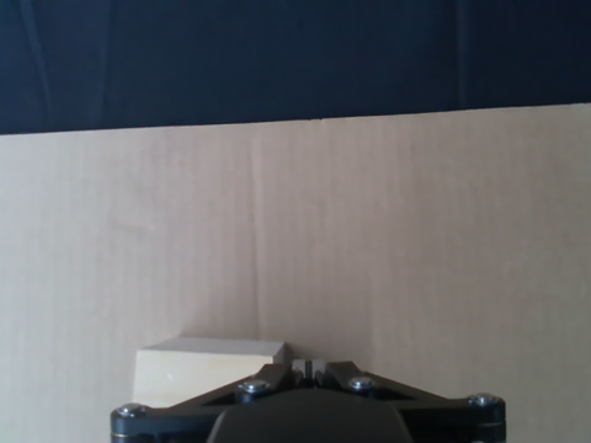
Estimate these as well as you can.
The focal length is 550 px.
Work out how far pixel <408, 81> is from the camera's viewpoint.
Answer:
Approx. 306 mm.
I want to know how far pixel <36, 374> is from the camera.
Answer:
Approx. 296 mm.
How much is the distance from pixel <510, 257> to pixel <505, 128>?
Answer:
Approx. 70 mm.
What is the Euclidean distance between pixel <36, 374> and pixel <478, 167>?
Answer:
Approx. 256 mm.
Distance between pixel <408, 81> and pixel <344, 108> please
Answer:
Approx. 39 mm.
